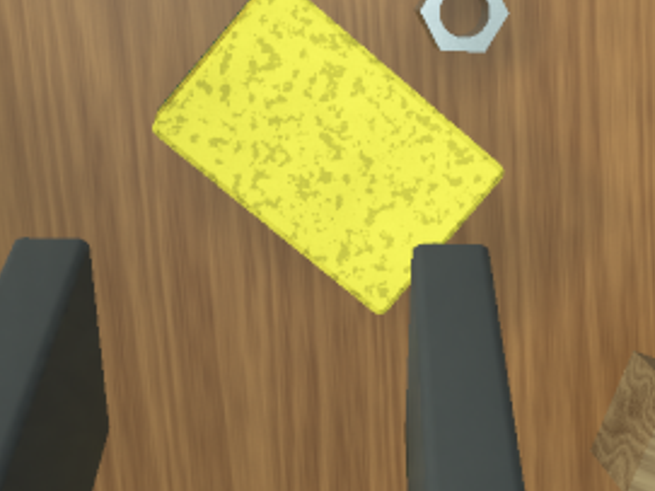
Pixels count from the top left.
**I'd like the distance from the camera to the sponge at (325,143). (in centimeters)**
39.8 centimeters

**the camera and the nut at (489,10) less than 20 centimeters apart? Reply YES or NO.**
NO

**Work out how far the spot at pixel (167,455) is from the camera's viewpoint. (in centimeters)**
45.7 centimeters

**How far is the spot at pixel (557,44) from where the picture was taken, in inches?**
17.2 inches

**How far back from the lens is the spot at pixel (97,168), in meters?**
0.432 meters

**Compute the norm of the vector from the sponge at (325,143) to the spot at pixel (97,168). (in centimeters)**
8.4 centimeters

